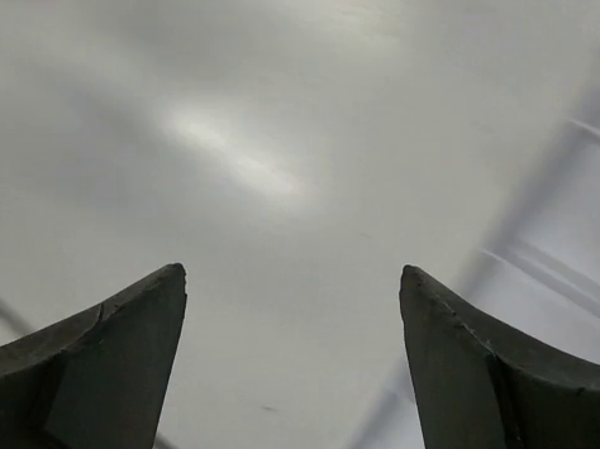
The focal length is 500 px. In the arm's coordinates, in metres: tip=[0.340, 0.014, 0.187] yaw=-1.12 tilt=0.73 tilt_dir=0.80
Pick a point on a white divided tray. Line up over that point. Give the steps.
White divided tray: pixel (593, 264)
Where the gripper would land: (383, 193)
Offset right in the image ≈ 0.121 m
Offset up in the image ≈ -0.034 m
Image right, in the arm's axes = (cos(yaw), sin(yaw)) = (cos(-1.12), sin(-1.12)) = (0.436, -0.900)
Image up, in the arm's axes = (-sin(yaw), cos(yaw)) = (0.900, 0.436)
Move = offset right × image right + offset up × image up = 0.121 × (0.436, -0.900) + (-0.034) × (0.900, 0.436) = (0.022, -0.124) m
Target = tip + move = (0.340, 0.014) + (0.022, -0.124) = (0.362, -0.110) m
Length of the move = √(0.022² + (-0.124)²) = 0.126 m
Already lined up (within 0.02 m)? 0.126 ≥ 0.02, so no
